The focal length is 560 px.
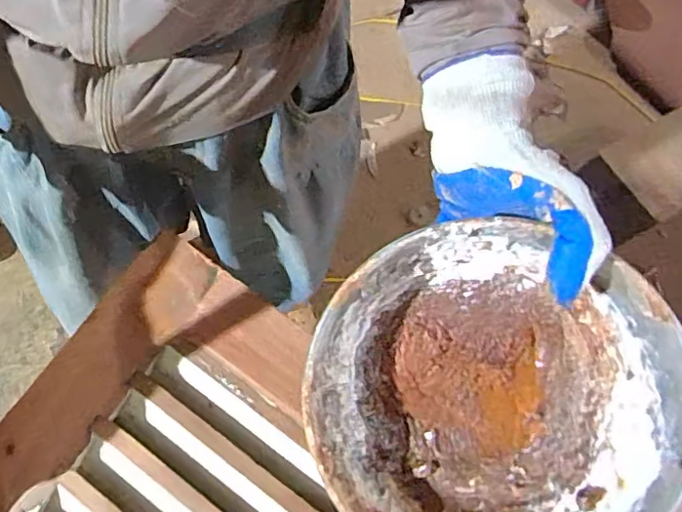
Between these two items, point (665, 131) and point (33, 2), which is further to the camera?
point (665, 131)

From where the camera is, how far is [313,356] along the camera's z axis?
354 millimetres

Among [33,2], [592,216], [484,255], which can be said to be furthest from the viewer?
[484,255]

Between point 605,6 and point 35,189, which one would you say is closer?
point 35,189

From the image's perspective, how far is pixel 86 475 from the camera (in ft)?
1.339

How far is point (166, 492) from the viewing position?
42.0 cm

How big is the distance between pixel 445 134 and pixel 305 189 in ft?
0.805

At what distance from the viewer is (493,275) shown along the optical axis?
1.344 ft

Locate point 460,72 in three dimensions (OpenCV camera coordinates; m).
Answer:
(0.069, -0.110, 0.347)

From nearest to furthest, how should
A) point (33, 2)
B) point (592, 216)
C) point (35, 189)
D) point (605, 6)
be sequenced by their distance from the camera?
point (33, 2) → point (592, 216) → point (35, 189) → point (605, 6)

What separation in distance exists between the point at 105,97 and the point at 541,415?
0.362 metres

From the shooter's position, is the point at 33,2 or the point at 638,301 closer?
the point at 33,2

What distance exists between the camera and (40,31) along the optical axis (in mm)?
283

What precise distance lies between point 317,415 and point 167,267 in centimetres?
17.9

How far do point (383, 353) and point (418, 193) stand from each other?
1.002m

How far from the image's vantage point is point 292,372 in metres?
0.447

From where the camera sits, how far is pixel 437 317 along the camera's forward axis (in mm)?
410

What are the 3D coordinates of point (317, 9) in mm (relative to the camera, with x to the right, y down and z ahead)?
(-18, -178, 400)

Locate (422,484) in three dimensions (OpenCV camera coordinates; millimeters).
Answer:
(53, 156, 409)

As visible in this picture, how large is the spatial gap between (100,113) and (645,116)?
1470 millimetres

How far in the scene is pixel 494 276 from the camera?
40.9 cm

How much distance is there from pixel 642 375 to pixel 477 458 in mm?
116

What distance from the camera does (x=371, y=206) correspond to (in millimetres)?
1300
